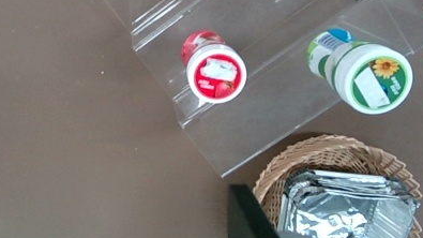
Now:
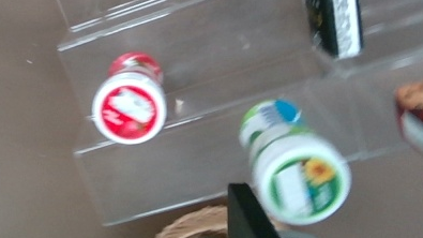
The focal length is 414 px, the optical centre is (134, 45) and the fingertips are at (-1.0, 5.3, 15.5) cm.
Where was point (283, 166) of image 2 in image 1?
[358, 72]
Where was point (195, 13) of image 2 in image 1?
out of view
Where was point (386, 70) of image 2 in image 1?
out of view
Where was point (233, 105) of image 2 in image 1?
[293, 47]
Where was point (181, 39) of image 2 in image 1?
[231, 9]
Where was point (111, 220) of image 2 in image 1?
[226, 170]
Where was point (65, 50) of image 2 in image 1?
[140, 49]
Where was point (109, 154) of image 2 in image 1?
[211, 116]
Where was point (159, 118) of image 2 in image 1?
[242, 73]
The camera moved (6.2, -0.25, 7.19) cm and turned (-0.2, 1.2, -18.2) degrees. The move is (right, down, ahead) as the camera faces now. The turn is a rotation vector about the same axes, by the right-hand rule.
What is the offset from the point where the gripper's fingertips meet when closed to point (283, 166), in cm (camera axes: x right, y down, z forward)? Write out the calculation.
Match in image 1: (358, 72)
Lens distortion: small
Corrected for the turn = (358, 72) rotated by (0.2, -1.2, 18.2) degrees = (328, 137)
Disparity in x = 328 - 283 = 45 px
Pixels from centre = 328 - 134 = 194 px
Depth = (focal length × move right - pixels from centre × move ahead) / disparity = (414 × 6.2 - 194 × 7.19) / 45 = (2566.8 - 1394.86) / 45 = 1171.94 / 45 = 26.0 cm
Right of the camera = (x - centre x) × depth / focal length = (283 - 134) × 26.0 / 414 = 9.4 cm
Down from the camera = (y - centre y) × depth / focal length = (166 - 45) × 26.0 / 414 = 7.6 cm
From the fingertips = (right, down, depth) - fingertips = (9.4, 7.6, 26.0) - (-1.0, 5.3, 15.5) = (10.4, 2.3, 10.5) cm
Between the fingers? no
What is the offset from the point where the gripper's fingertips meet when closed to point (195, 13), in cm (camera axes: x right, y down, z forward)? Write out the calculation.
Match in image 1: out of view, so can't triangulate
Depth by eye ≈ 38.5 cm
Right of the camera = (x - centre x) × depth / focal length = (195 - 134) × 38.5 / 414 = 5.7 cm
Down from the camera = (y - centre y) × depth / focal length = (13 - 45) × 38.5 / 414 = -3.0 cm
From the fingertips = (right, down, depth) - fingertips = (5.7, -3.0, 38.5) - (-1.0, 5.3, 15.5) = (6.7, -8.3, 23.0) cm
Between the fingers? no
